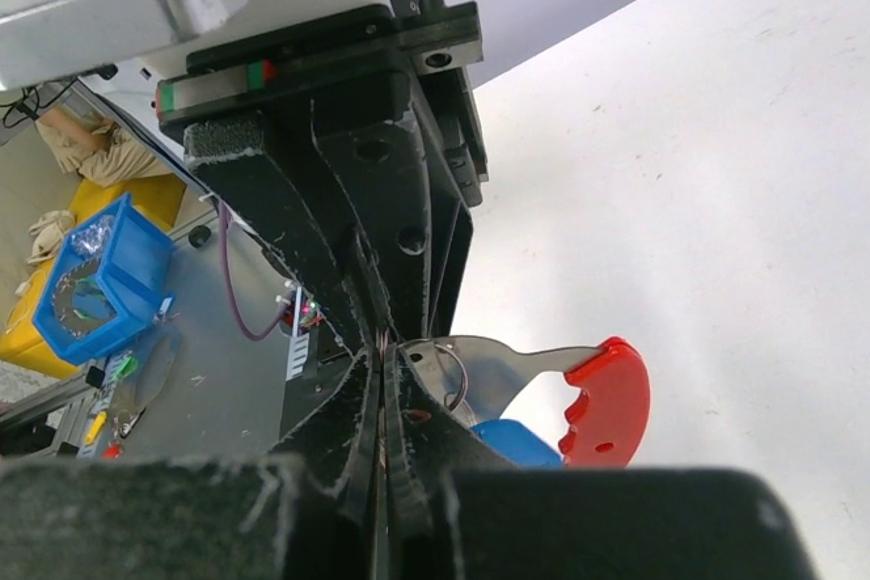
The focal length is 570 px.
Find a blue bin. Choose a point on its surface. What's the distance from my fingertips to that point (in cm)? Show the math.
Where the fingertips would meet: pixel (383, 358), depth ≈ 14.9 cm
Blue bin: pixel (131, 271), depth ≈ 86.5 cm
Forward = object depth - fingertip depth = 86.5 - 14.9 = 71.6 cm
Right of the fingertips ≈ -39.3 cm
Down from the fingertips ≈ -4.6 cm
Total distance = sqrt(forward^2 + right^2 + down^2) = sqrt(71.6^2 + (-39.3)^2 + (-4.6)^2) = 81.8 cm
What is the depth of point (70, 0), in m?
0.077
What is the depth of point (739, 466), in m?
0.347
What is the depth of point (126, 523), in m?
0.031
